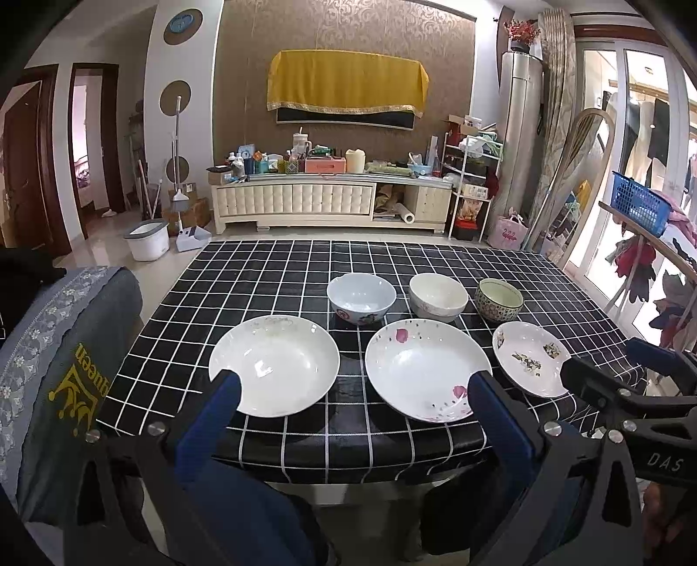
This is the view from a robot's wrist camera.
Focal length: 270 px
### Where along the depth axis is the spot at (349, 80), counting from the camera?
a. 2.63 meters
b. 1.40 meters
b

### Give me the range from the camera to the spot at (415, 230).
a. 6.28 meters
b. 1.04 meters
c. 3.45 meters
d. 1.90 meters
d

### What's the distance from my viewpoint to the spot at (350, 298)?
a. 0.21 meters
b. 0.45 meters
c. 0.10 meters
b

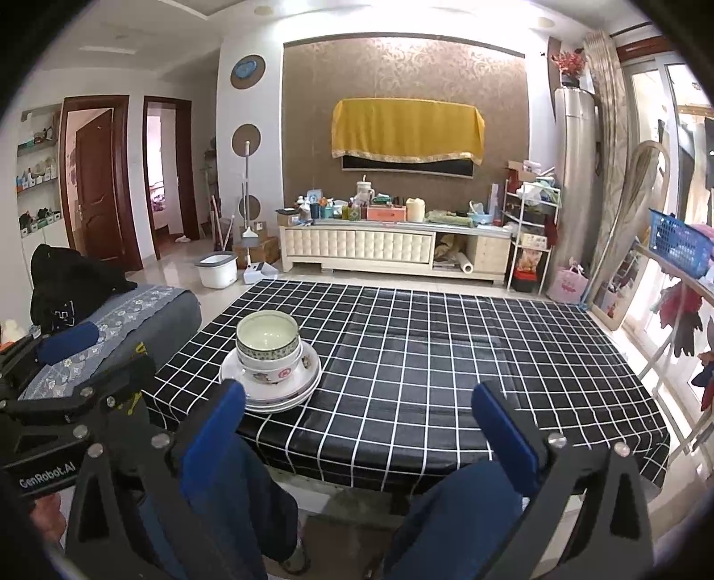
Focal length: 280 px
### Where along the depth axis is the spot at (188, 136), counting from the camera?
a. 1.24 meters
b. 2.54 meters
b

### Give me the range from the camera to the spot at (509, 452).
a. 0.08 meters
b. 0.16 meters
a

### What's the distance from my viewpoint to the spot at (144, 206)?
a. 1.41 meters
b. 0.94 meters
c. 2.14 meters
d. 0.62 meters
c

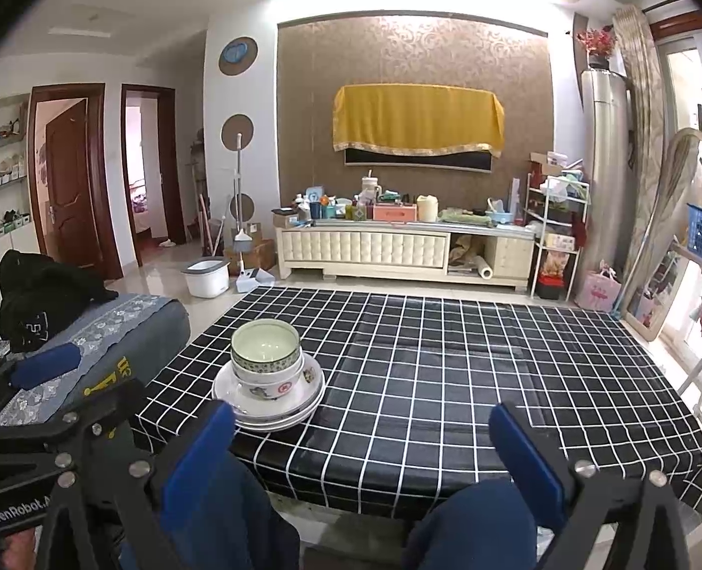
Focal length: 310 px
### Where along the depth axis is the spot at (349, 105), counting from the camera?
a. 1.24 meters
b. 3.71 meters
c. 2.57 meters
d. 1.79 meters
d

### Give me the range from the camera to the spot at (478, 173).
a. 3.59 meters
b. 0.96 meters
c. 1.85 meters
c

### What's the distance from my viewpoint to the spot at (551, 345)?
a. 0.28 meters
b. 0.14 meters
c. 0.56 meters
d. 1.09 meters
c

